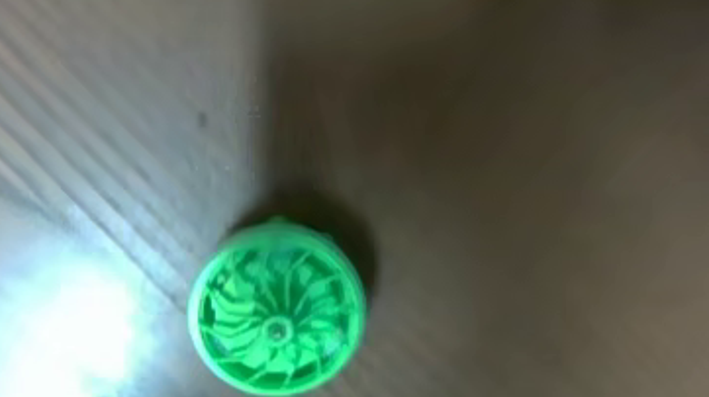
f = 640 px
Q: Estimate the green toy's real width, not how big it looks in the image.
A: roughly 5.0 cm
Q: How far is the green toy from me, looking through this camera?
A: roughly 18.4 cm
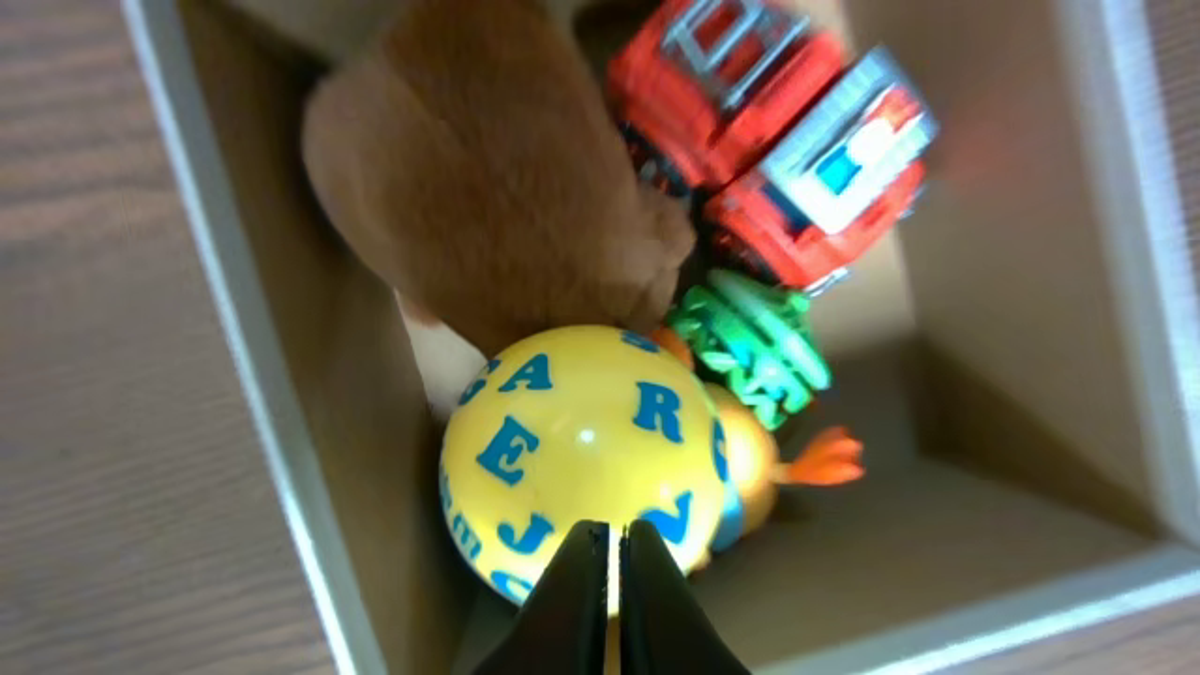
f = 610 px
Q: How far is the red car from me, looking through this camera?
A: roughly 15.6 cm
